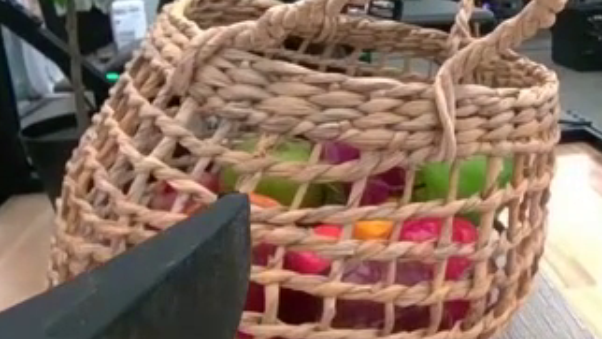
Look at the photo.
<question>Point x=582, y=55 vs the basket at x=311, y=221: how much deeper into the scene is the first?</question>
<answer>Roughly 460.8 centimetres</answer>
<question>Order point x=485, y=143 and point x=161, y=319 by distance to the camera: which is closest?</question>
<answer>Point x=161, y=319</answer>
<question>Find the depth of point x=178, y=117.</question>
<answer>Roughly 28.3 centimetres</answer>
<question>How do point x=260, y=40 and point x=19, y=323 compare, which is closer to the camera?</question>
<answer>Point x=19, y=323</answer>
<question>At what distance from the camera does point x=466, y=214 appear?</question>
<answer>Roughly 28.3 centimetres</answer>
